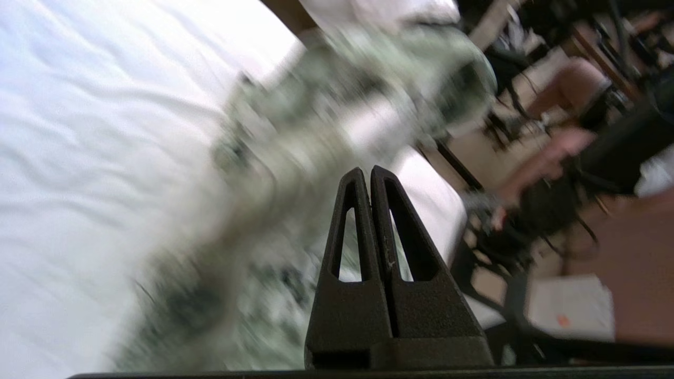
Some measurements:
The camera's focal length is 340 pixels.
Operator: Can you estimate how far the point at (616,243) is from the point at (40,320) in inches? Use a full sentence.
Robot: From the point at (40,320) to the point at (616,243) it is 73 inches.
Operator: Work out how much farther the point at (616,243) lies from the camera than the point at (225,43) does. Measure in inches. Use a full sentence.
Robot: Behind the point at (225,43), at a greater camera distance, sits the point at (616,243), by 34 inches.
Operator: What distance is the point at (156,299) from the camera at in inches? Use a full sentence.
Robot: Along the camera's viewing axis, the point at (156,299) is 16 inches out.
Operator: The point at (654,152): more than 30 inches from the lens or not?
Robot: No
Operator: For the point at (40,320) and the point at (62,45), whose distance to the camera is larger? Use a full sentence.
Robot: Between the point at (40,320) and the point at (62,45), the more distant from the lens is the point at (62,45).
